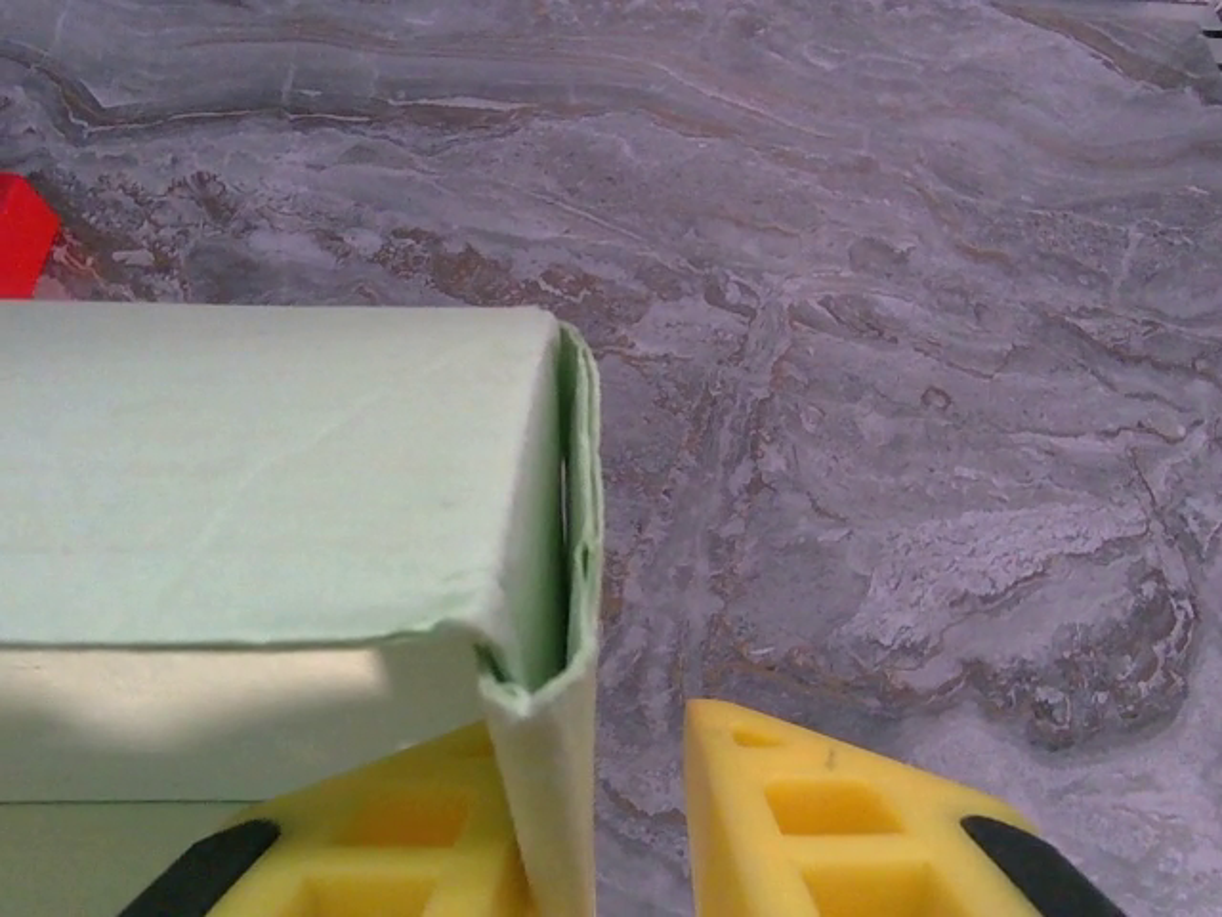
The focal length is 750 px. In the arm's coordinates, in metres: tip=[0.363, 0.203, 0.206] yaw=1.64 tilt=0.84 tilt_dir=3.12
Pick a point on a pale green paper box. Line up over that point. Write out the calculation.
Pale green paper box: pixel (302, 533)
Spot straight below the gripper: (566, 762)
Gap right in the picture ≈ -0.030 m
Gap up in the picture ≈ 0.015 m
Picture right, in the arm's axes = (cos(yaw), sin(yaw)) = (cos(1.64), sin(1.64)) = (-0.069, 0.998)
Picture up, in the arm's axes = (-sin(yaw), cos(yaw)) = (-0.998, -0.069)
Move = gap right × picture right + gap up × picture up = -0.030 × (-0.069, 0.998) + 0.015 × (-0.998, -0.069) = (-0.013, -0.031) m
Target = tip + move = (0.363, 0.203) + (-0.013, -0.031) = (0.350, 0.172) m
Distance to move = √((-0.013)² + (-0.031)²) = 0.034 m
Lined up before moving (within 0.02 m)? 0.034 ≥ 0.02, so no
